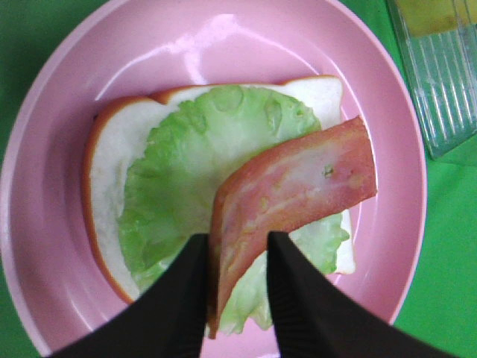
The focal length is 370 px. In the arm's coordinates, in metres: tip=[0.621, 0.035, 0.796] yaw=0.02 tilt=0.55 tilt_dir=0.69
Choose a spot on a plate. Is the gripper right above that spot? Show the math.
Plate: at (146, 46)
Spot straight below the gripper: (232, 256)
Error right in the picture: about -0.017 m
Error up in the picture: about 0.080 m
Picture right, in the arm's axes = (cos(yaw), sin(yaw)) = (cos(0.02), sin(0.02)) = (1.000, 0.020)
Picture up, in the arm's axes = (-sin(yaw), cos(yaw)) = (-0.020, 1.000)
Move = error right * picture right + error up * picture up = -0.017 * (1.000, 0.020) + 0.080 * (-0.020, 1.000) = (-0.019, 0.080) m
New position = tip + move = (0.621, 0.035) + (-0.019, 0.080) = (0.602, 0.115) m
Distance to move = sqrt((-0.019)^2 + 0.080^2) = 0.082 m
Lined up (within 0.02 m)? 0.082 >= 0.02, so no
